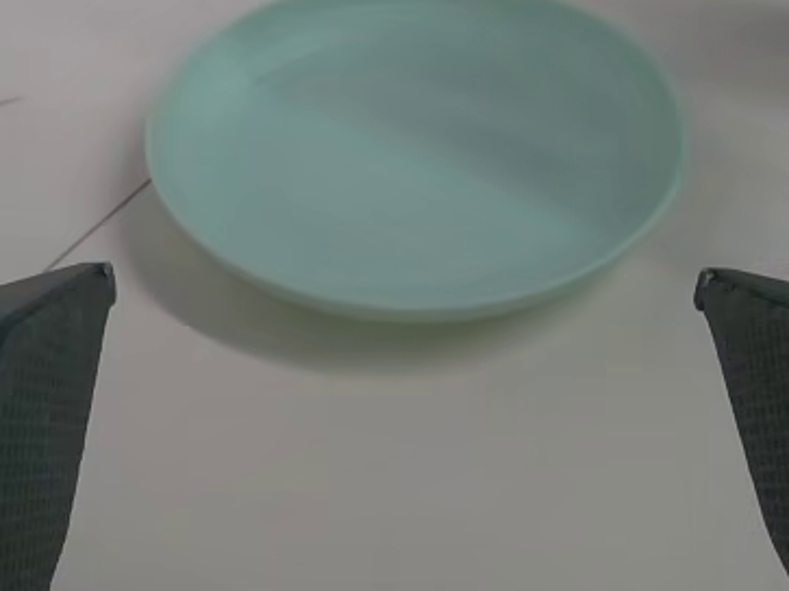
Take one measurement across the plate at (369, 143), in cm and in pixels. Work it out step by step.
Real span ~ 18.6 cm
Endpoints: (146, 123), (678, 172)
Apparent span = sqrt((678 - 146)**2 + (172 - 123)**2) = 534 px
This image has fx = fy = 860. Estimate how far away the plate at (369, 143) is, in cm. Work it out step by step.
Distance from the camera = focal length * real span / apparent span = 860 * 18.6 / 534 = 30.0 cm
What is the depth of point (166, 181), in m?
0.29
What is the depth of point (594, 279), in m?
0.25
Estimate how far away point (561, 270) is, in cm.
27.1
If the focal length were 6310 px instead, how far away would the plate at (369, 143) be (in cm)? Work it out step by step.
Distance from the camera = focal length * real span / apparent span = 6310 * 18.6 / 534 = 219.8 cm
